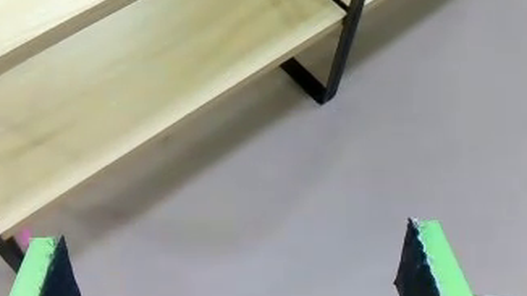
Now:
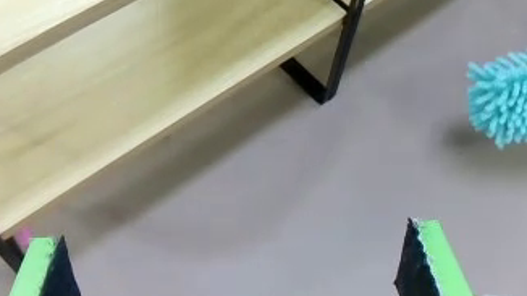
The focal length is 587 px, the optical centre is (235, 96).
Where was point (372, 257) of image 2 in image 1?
[372, 258]
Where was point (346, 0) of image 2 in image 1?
[346, 1]
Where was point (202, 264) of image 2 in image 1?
[203, 264]
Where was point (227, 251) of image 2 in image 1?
[227, 251]
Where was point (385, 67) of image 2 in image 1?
[385, 67]
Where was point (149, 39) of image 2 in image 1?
[149, 39]
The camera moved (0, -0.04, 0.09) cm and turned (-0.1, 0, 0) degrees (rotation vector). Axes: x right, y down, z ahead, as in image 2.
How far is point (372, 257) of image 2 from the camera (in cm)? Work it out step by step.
Same point in image 1: (372, 258)
Lens distortion: too large to triangulate
Depth by eye ≈ 60.9 cm
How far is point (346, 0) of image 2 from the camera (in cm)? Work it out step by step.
Same point in image 1: (346, 1)
Lens distortion: small
With the camera's turn undone = (346, 1) rotated by (0.1, 0, 0) degrees = (346, 0)
Disparity in x = 346 − 346 = 0 px, too small to triangulate
Depth by eye ≈ 59.7 cm
